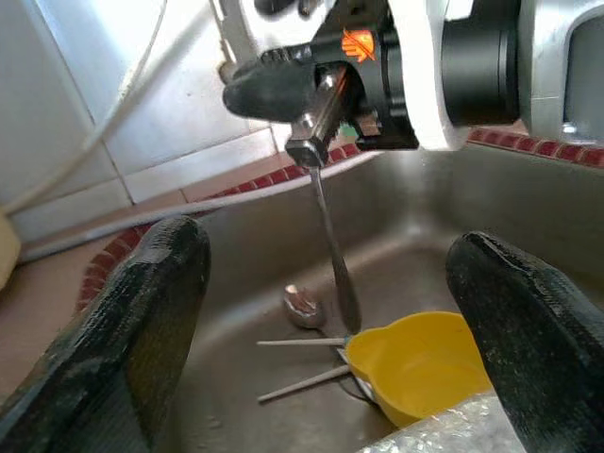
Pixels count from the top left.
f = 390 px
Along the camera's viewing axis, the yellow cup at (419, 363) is 32.8 cm out.
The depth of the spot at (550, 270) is 7.5 cm.
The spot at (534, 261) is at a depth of 7.9 cm.
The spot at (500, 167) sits 39.9 cm from the camera.
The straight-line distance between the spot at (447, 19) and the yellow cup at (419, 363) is 28.2 cm.
